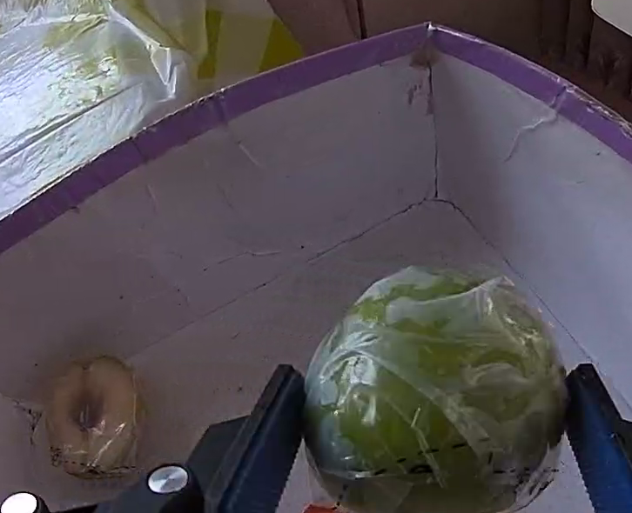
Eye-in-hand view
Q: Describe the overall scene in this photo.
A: A gripper with dark jaws is reaching into an open white box with a purple rim. Inside are a large round green item and a smaller tan item, both wrapped in clear plastic. Outside the box, some crinkled clear plastic lies over a yellow and white surface.
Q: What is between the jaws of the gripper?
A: A round green object wrapped in clear plastic is between the jaws.
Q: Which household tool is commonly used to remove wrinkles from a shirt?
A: A clothes iron
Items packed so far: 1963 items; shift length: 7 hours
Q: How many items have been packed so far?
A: 1963 items have been packed so far.
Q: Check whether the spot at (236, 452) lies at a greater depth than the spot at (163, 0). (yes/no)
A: No.
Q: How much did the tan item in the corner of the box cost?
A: I can't tell its price from the photo.
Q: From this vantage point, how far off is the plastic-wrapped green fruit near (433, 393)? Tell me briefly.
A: The plastic-wrapped green fruit near (433, 393) sits about 94 millimetres away.
